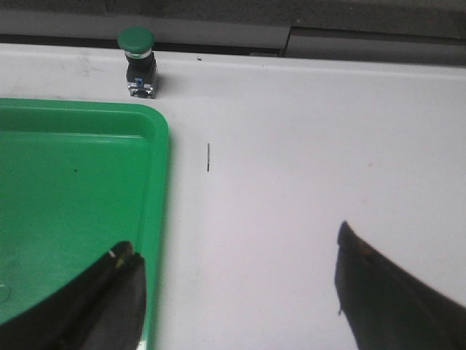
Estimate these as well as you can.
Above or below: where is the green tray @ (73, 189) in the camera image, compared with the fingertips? above
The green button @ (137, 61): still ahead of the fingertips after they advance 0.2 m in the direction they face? yes
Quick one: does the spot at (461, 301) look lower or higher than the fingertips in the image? lower
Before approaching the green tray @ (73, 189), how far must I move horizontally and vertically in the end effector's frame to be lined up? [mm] 161 left, then 77 down
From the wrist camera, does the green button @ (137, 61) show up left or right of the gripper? left
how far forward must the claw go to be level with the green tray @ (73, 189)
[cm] 22.9
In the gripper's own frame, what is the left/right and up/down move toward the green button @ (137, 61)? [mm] 107 left, then 40 up
